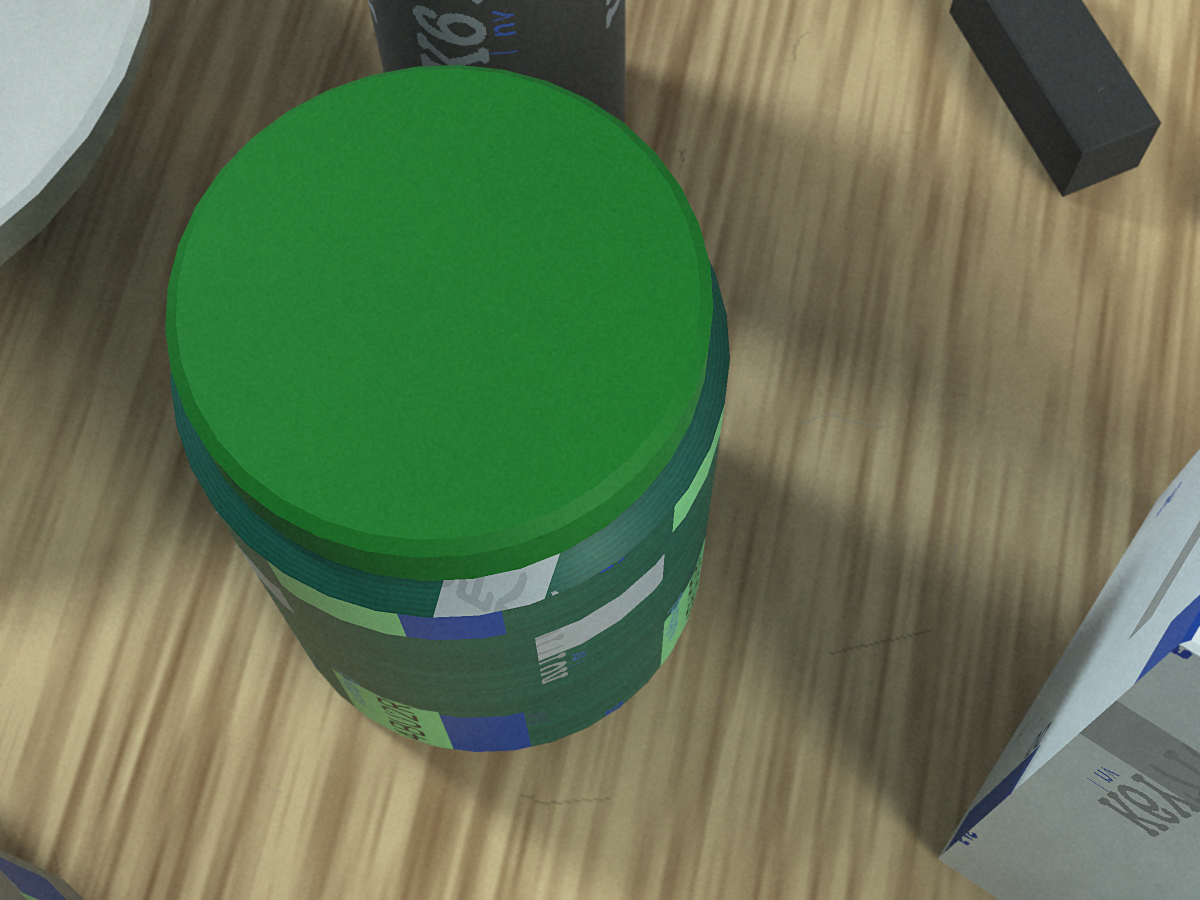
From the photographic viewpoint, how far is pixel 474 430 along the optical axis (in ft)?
0.825

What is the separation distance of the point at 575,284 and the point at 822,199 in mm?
159

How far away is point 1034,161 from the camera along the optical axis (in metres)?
0.408

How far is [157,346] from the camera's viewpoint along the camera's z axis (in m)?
0.393

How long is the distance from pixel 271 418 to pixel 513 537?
1.55 inches

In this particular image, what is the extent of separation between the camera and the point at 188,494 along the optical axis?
38.0 centimetres

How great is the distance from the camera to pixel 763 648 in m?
0.366

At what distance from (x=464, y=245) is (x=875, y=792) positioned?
0.511 feet

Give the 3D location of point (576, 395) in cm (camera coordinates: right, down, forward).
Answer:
(-0.3, -0.8, 25.3)

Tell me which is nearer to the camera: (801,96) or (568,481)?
(568,481)

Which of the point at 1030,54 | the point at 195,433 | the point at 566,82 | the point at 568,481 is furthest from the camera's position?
the point at 1030,54

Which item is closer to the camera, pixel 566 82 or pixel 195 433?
pixel 195 433

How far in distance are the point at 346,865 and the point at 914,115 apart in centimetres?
21.4

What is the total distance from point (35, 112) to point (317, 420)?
0.641 feet

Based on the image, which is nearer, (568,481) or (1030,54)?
(568,481)

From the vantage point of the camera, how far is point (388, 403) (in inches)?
9.96

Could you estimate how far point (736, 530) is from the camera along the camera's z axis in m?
0.375

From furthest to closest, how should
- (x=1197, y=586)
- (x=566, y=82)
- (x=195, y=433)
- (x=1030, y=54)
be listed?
1. (x=1030, y=54)
2. (x=566, y=82)
3. (x=195, y=433)
4. (x=1197, y=586)

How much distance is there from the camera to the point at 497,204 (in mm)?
265

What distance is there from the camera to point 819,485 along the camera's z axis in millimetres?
379

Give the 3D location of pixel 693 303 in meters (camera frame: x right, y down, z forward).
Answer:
(0.014, -0.022, 0.259)

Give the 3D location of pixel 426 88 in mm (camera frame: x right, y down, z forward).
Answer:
(-27, -56, 273)
